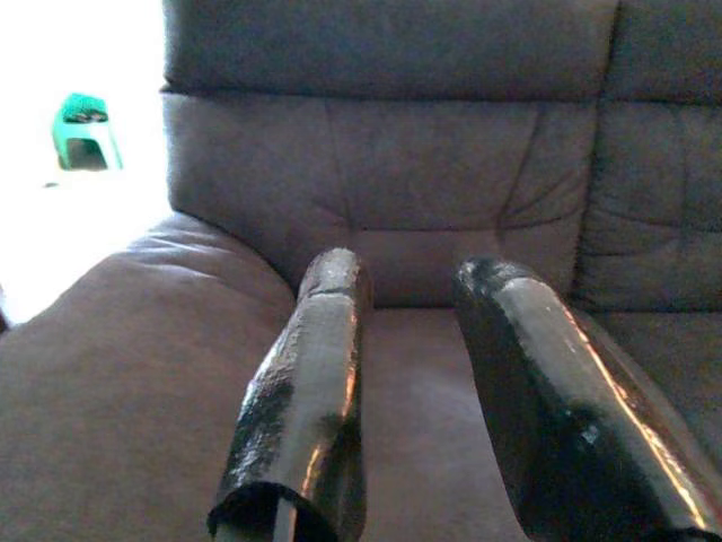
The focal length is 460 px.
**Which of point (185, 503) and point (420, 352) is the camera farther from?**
point (420, 352)

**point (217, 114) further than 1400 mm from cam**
no

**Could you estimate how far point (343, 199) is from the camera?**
approximately 644 mm

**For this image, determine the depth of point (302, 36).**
approximately 584 mm

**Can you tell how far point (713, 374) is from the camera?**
approximately 575 mm

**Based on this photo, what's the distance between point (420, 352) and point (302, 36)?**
approximately 435 mm

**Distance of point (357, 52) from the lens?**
approximately 591 mm

